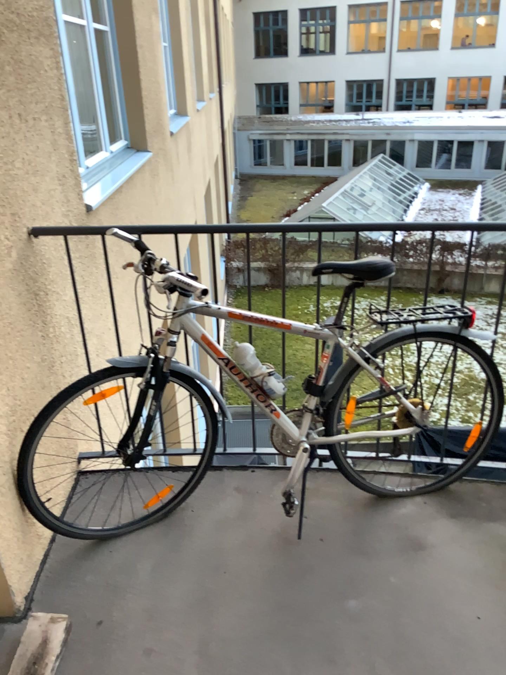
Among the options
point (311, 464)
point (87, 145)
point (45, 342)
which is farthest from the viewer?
point (87, 145)

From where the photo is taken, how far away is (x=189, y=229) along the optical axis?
1862mm

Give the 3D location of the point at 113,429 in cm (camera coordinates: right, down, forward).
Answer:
(-64, 46, 256)

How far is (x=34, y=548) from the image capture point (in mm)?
1879

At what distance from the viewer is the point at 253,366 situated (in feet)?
6.31

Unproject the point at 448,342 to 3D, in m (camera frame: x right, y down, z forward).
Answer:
(0.71, 0.05, 2.02)

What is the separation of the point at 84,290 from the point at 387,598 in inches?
73.8

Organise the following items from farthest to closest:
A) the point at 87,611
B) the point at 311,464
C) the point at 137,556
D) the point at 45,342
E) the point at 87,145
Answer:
1. the point at 87,145
2. the point at 311,464
3. the point at 45,342
4. the point at 137,556
5. the point at 87,611

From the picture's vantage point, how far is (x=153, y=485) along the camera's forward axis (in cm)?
222

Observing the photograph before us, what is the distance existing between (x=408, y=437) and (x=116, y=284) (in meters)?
1.88

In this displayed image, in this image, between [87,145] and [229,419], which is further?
[87,145]

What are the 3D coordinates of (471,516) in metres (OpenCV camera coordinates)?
(0.80, 0.68, 2.02)

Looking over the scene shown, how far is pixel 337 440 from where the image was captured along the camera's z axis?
211cm

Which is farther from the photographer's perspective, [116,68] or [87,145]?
[116,68]

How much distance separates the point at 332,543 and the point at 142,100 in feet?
11.5

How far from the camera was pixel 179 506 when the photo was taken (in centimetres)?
210

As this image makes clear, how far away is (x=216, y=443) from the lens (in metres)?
2.31

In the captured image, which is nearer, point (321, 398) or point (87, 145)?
point (321, 398)

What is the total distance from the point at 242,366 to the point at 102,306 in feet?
3.92

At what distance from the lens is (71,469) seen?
84.9 inches

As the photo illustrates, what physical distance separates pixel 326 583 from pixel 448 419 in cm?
87

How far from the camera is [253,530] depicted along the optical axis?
1993 millimetres

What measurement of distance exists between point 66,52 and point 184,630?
291cm
